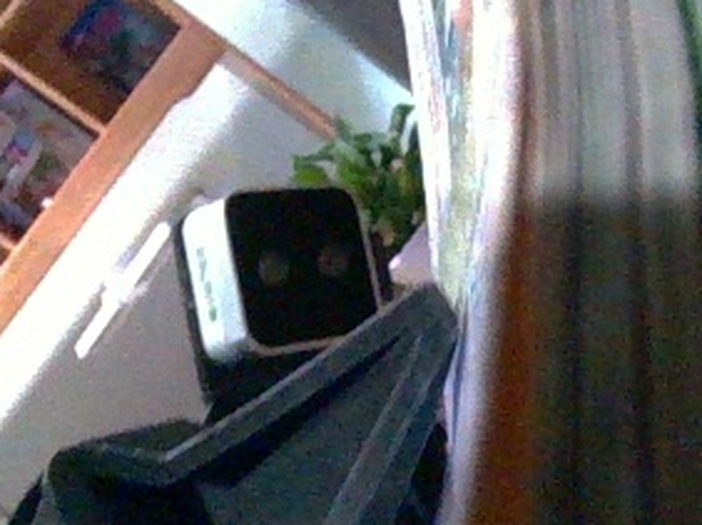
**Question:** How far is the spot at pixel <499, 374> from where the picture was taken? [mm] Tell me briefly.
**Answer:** Estimated at 73 mm.

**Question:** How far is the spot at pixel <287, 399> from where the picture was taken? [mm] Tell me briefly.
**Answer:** Estimated at 178 mm.

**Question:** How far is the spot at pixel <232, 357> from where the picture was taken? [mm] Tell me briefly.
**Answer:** Estimated at 240 mm.

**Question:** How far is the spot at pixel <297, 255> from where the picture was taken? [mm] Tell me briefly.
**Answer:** Estimated at 249 mm.

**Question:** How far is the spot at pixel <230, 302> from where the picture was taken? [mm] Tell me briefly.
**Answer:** Estimated at 240 mm.

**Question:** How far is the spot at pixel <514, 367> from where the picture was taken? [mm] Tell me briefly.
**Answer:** Estimated at 73 mm.

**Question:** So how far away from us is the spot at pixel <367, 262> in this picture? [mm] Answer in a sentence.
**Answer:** It's about 254 mm away.

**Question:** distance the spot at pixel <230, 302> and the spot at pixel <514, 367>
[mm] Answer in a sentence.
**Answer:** They're about 172 mm apart.

